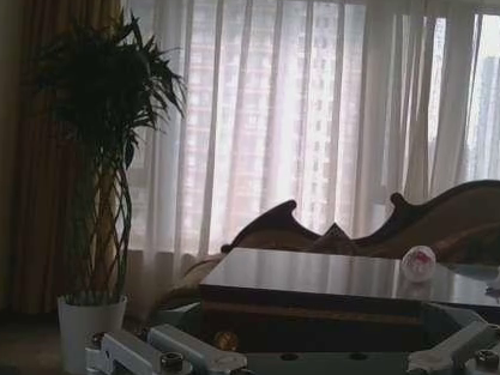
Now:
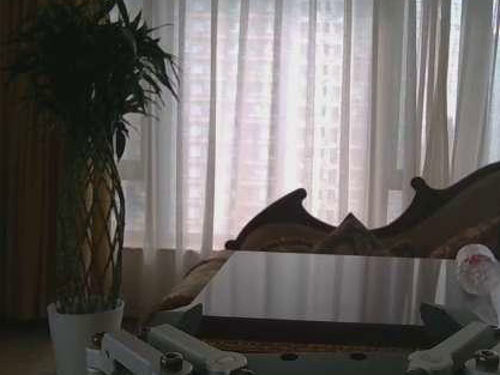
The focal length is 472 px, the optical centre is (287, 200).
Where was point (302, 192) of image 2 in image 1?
[293, 203]
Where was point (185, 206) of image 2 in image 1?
[183, 213]
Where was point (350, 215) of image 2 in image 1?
[334, 225]
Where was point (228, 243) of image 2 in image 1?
[223, 247]
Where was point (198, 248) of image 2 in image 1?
[195, 252]
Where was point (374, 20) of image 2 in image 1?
[364, 48]
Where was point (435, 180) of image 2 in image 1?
[415, 196]
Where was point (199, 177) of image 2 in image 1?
[198, 186]
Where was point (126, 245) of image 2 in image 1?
[130, 246]
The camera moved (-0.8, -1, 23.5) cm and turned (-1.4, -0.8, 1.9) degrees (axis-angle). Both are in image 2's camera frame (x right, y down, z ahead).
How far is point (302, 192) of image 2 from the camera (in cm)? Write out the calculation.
Match in image 1: (293, 203)
Lens distortion: small
With the camera's turn undone = (293, 203) rotated by (1.4, 0.8, -1.9) degrees = (299, 191)
Parallax in x = 299 - 302 = -3 px, too small to triangulate
Depth: about 221.7 cm
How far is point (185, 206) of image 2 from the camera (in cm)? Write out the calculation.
Match in image 1: (183, 213)
Lens distortion: small
With the camera's turn undone = (183, 213) rotated by (1.4, 0.8, -1.9) degrees = (190, 205)
Parallax in x = 190 - 185 = 5 px, too small to triangulate
Depth: about 280.8 cm
